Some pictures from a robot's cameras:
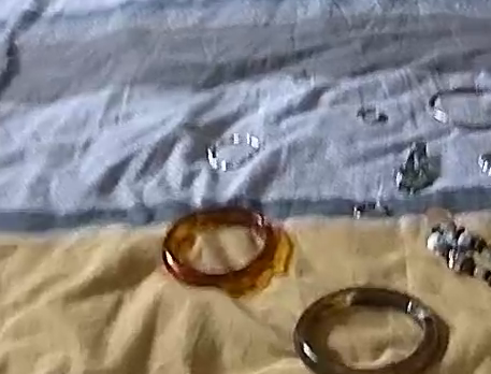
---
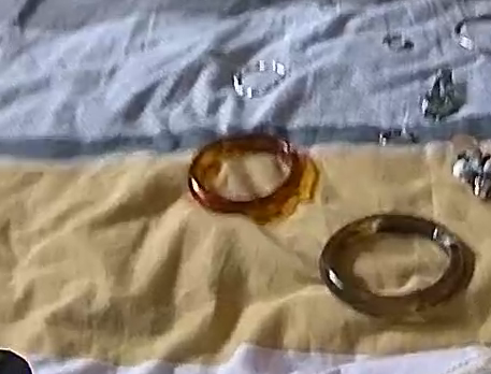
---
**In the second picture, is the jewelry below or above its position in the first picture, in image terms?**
above

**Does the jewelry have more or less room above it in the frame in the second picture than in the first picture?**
less

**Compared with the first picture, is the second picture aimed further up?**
no

